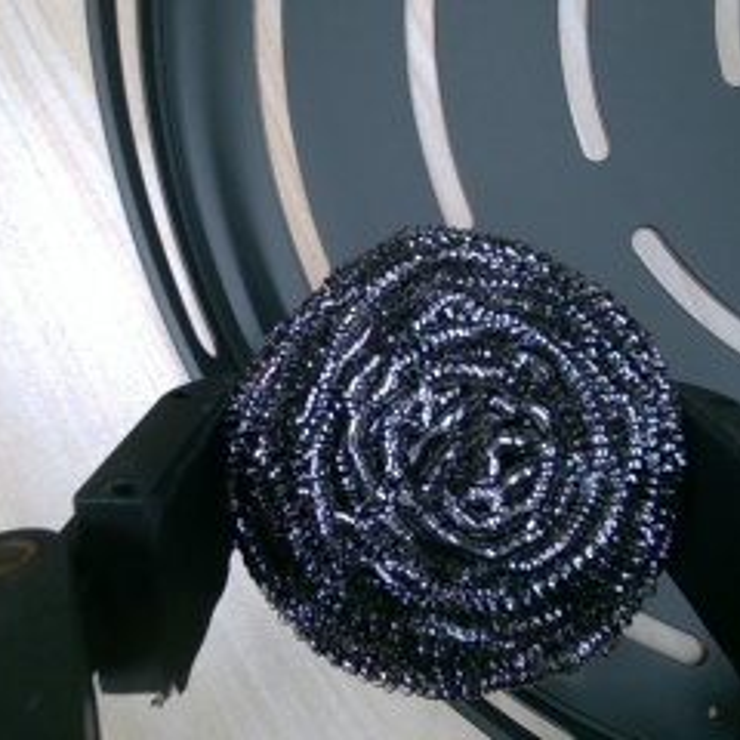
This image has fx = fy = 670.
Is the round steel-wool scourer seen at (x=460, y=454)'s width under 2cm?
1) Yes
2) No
2)
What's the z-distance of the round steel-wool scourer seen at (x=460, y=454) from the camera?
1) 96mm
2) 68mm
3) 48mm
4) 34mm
2)
